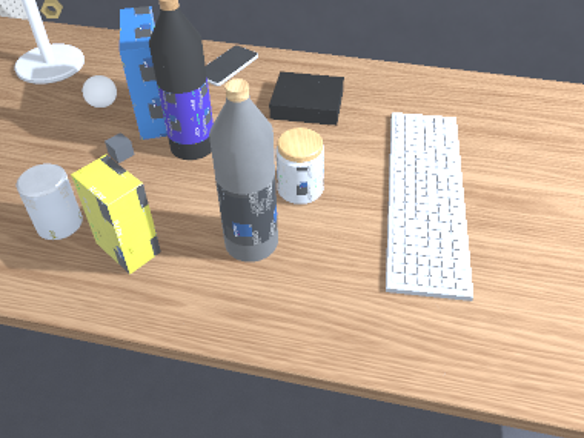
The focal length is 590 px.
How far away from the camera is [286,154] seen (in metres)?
0.957

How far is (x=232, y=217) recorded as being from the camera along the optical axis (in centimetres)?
88.1

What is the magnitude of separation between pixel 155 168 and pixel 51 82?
38.9cm

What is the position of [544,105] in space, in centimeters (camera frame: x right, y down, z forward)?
(53.4, -24.0, 121.6)

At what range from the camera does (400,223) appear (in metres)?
0.980

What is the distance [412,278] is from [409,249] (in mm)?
57

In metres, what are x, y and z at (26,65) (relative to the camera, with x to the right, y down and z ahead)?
(-0.595, -0.346, 1.316)

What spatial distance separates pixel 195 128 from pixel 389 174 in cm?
36.2

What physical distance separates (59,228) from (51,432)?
33.98 inches

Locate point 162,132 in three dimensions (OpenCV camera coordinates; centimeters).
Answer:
(-25.5, -17.0, 115.6)

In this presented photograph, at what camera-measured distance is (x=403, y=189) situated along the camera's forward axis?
103.2 cm

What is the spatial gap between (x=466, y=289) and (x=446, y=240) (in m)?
0.095

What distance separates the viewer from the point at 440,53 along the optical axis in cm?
149.0

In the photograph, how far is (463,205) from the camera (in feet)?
3.313

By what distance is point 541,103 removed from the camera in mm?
1220

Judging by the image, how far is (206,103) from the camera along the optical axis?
3.449 feet

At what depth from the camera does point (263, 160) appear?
807 millimetres
